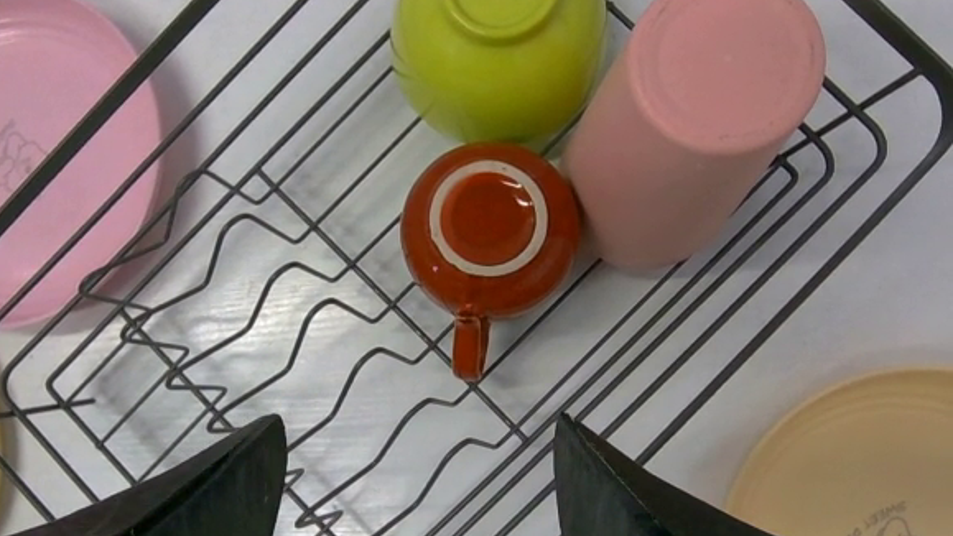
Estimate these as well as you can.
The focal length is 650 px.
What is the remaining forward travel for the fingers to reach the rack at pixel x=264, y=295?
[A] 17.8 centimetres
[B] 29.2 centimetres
[A]

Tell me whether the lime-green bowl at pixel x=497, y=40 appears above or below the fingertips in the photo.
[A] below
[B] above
[B]

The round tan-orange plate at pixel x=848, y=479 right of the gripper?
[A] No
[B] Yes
[B]

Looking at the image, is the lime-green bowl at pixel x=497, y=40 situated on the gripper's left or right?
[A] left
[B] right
[B]

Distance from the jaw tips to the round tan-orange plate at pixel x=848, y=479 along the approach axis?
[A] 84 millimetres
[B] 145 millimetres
[A]

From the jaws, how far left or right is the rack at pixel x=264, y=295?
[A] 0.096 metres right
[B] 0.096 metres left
[B]

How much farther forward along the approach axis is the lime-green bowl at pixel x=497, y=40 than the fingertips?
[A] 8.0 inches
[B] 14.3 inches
[A]

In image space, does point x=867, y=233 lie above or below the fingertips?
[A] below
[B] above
[B]

